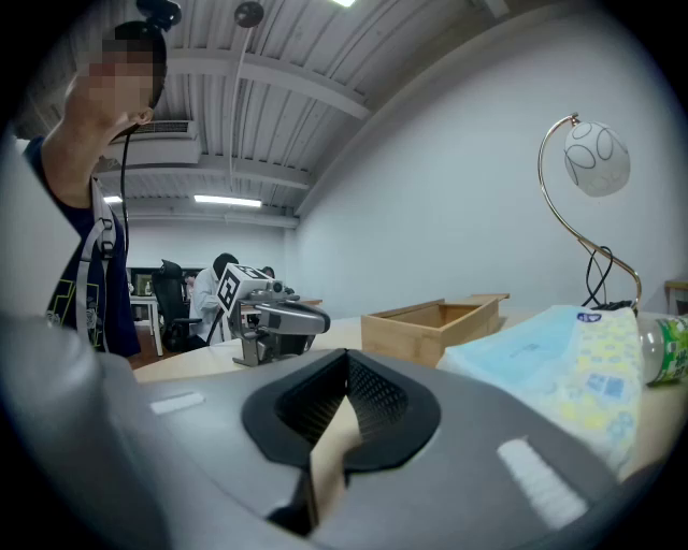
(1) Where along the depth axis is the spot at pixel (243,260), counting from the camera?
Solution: 368 centimetres
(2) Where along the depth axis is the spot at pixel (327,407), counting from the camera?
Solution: 8 centimetres
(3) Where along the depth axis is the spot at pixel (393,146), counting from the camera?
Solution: 134 centimetres
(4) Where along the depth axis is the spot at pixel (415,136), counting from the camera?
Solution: 113 centimetres
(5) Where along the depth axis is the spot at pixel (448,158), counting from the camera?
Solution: 93 centimetres
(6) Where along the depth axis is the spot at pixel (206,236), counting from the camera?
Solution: 327 centimetres
